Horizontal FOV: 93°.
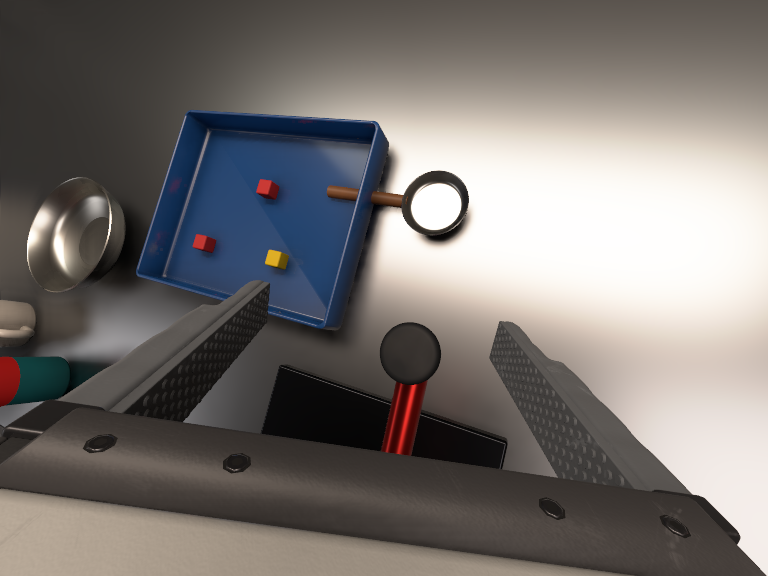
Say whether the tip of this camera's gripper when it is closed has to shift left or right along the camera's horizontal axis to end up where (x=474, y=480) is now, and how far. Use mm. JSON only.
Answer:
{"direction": "right", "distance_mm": 18}

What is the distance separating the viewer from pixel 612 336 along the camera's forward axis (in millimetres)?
316

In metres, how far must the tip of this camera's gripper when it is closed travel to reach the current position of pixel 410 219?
0.20

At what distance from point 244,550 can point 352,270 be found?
0.34 metres

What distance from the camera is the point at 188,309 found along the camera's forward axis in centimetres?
46.5

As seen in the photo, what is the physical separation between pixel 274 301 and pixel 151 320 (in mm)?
190

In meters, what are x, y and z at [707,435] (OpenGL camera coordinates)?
(0.252, -0.115, -0.285)

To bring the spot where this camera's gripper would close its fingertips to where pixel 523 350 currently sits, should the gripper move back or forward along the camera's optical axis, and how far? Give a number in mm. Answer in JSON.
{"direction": "back", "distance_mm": 37}

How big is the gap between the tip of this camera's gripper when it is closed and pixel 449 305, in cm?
16.9

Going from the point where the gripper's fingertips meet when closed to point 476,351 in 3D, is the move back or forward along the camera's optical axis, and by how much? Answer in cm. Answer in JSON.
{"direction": "forward", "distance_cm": 14.1}

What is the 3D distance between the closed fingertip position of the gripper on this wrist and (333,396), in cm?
19.3

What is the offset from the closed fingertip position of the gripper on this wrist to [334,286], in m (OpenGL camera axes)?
(-0.048, 0.020, -0.154)

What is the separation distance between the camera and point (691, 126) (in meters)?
0.32

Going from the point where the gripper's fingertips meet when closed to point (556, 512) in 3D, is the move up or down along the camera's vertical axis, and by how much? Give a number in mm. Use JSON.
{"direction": "down", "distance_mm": 22}

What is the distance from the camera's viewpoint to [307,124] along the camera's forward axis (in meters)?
0.41

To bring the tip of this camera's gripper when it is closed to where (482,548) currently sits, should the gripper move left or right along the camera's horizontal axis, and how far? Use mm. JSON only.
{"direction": "right", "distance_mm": 16}

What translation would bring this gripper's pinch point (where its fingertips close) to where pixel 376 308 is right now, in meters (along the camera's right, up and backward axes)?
(-0.007, -0.003, -0.179)

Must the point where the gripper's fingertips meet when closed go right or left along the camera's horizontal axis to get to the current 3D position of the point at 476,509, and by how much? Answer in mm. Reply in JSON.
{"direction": "right", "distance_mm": 17}

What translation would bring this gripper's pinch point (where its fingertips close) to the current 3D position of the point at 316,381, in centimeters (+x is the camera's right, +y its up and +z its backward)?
(-6.9, -7.8, -17.1)

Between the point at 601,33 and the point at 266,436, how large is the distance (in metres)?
0.46
